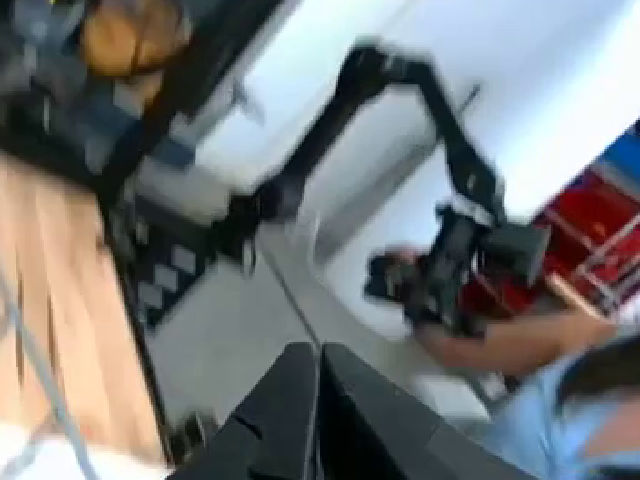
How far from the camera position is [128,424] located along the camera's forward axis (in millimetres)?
520

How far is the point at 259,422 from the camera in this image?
0.070m

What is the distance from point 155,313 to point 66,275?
1.159 ft

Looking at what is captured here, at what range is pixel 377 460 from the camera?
66mm

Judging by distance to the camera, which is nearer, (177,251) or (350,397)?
(350,397)

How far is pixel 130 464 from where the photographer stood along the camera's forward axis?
1.584 feet

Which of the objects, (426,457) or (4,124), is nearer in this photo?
(426,457)

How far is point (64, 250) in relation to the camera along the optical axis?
0.659m

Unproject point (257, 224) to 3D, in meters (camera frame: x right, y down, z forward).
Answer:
(-0.106, -0.025, 0.972)

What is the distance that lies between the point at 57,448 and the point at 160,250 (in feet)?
1.599

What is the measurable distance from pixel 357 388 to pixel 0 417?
1.439 ft

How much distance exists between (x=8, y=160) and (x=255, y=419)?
766 mm

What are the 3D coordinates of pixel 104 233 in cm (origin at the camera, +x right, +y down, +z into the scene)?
(-28.8, -0.9, 75.8)

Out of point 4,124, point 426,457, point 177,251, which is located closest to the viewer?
point 426,457

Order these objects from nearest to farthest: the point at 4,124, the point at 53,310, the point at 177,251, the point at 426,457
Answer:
1. the point at 426,457
2. the point at 53,310
3. the point at 4,124
4. the point at 177,251

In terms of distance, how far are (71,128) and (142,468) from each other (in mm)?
543

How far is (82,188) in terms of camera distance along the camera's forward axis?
2.630 ft

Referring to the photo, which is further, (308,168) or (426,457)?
(308,168)

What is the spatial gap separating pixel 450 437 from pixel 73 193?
31.44 inches

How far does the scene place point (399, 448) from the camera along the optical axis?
6.5 centimetres

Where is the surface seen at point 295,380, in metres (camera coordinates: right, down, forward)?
(-0.004, 0.020, 0.084)

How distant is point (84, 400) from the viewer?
1.649 ft

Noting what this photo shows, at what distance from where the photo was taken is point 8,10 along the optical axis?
1.173 ft
